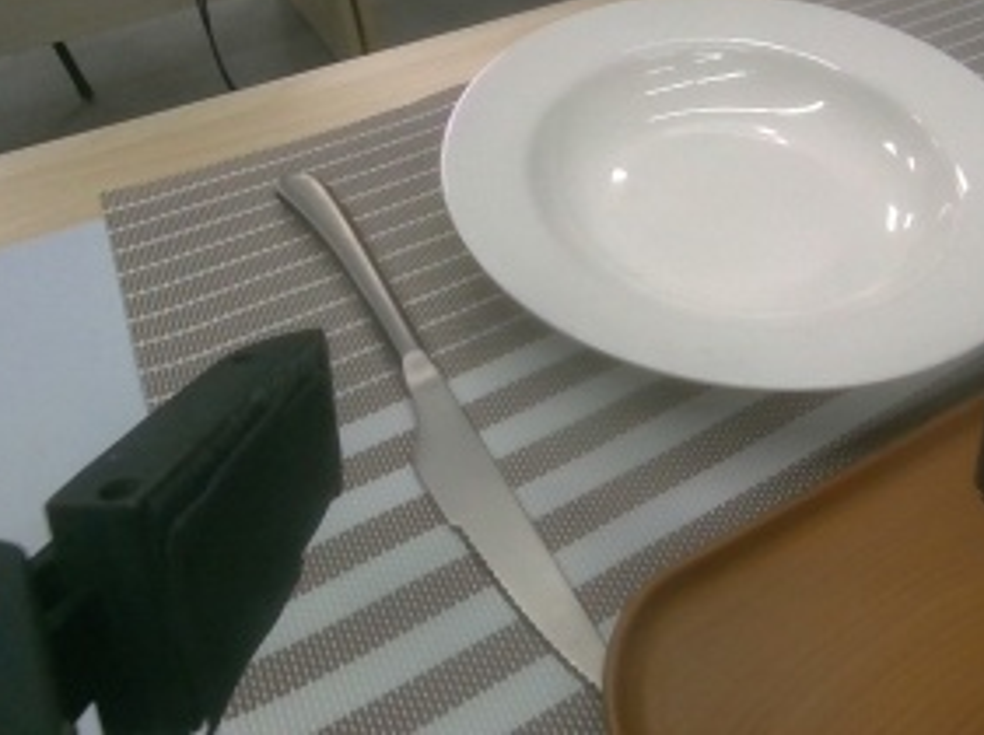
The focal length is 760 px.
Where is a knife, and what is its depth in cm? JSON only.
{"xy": [456, 470], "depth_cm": 22.0}
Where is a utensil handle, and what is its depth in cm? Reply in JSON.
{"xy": [302, 194], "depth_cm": 29.0}
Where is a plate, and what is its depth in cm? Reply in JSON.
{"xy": [751, 194], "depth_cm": 29.2}
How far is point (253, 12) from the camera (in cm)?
168.8
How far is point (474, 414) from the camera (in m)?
0.235
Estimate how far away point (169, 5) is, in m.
1.169
